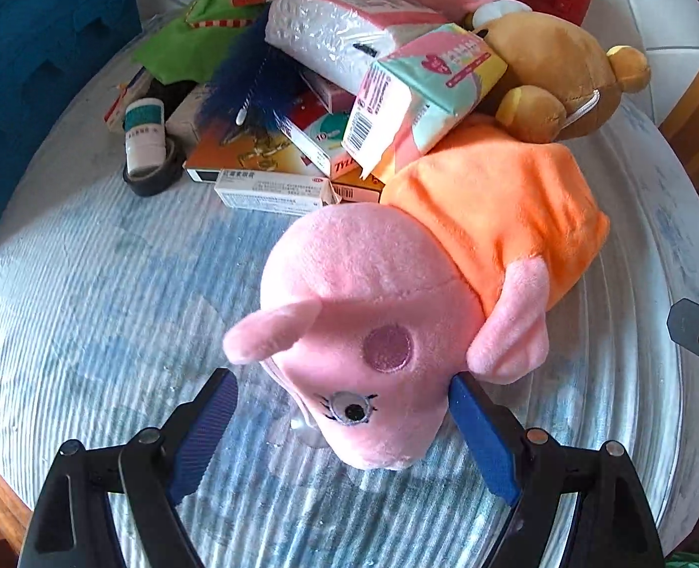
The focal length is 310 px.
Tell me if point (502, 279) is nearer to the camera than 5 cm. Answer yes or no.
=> No
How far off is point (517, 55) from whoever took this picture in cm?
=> Roughly 11.6 cm from the viewpoint.
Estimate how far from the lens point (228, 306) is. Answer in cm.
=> 17.0 cm, roughly.
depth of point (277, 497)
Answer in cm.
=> Depth: 13.3 cm.
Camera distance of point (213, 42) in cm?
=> I'd say 18.4 cm.
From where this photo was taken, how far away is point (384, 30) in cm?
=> About 11.4 cm.
